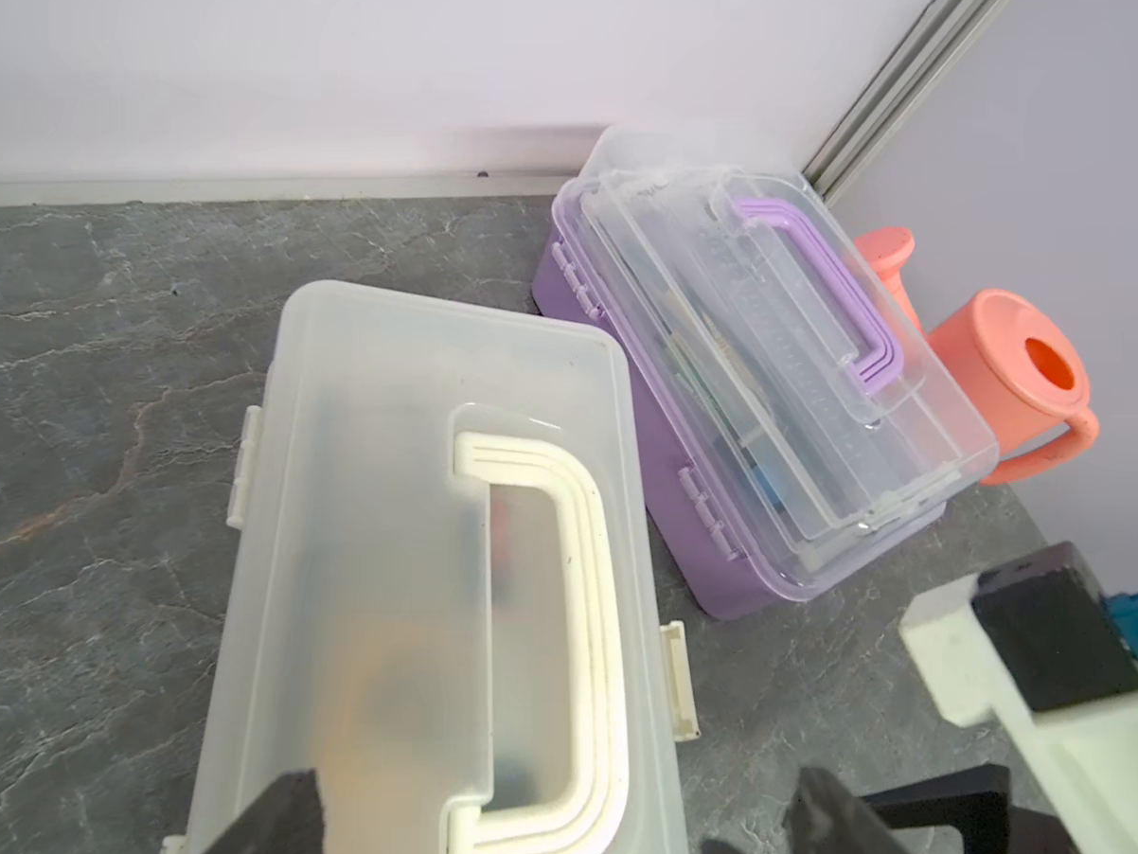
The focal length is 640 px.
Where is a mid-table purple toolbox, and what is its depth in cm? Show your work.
Position in the image: (813, 435)
Opposite edges: (601, 141), (872, 558)
Size in the image = sqrt((872 - 601)^2 + (558 - 141)^2) = 497 px
True size: about 27.1 cm
Distance from the camera = focal length * true size / size in the image = 640 * 27.1 / 497 = 34.9 cm
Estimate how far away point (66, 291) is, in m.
0.34
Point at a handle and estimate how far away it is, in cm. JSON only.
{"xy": [1066, 446], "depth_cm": 44.3}
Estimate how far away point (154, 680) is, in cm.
27.7
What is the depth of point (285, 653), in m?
0.19
